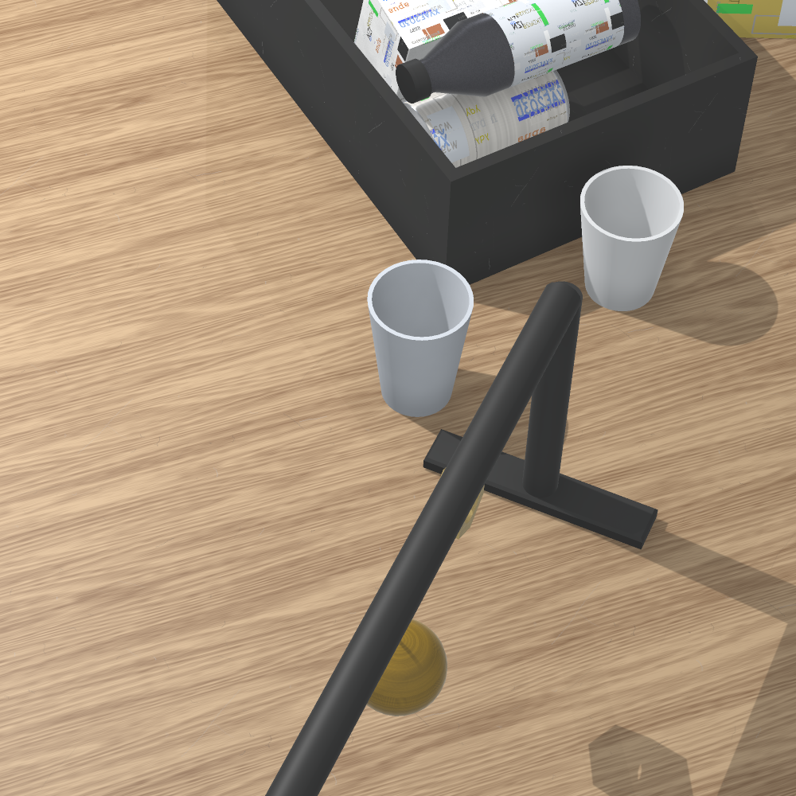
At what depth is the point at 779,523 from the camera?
5.000ft

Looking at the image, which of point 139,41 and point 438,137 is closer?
point 438,137

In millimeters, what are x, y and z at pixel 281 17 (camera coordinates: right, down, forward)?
(-89, -290, 1718)

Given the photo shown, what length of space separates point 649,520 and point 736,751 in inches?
6.87

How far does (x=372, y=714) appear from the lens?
1425mm

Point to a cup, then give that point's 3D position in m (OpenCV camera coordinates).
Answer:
[627,215], at (0.167, -0.133, 1.635)

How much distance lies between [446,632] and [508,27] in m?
0.459

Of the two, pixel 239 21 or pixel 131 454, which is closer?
pixel 131 454

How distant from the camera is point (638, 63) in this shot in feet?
5.823

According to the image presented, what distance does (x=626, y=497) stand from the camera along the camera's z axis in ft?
4.992

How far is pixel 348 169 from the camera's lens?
1.718 m

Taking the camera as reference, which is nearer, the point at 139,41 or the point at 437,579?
the point at 437,579

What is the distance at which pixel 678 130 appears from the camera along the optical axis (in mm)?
1648

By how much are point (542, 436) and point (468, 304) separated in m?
0.112

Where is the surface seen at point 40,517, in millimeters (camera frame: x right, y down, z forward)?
(-240, 80, 1514)

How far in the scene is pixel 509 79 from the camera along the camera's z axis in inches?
64.84

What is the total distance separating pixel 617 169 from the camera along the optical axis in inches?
63.18

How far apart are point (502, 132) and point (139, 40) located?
32.3 centimetres
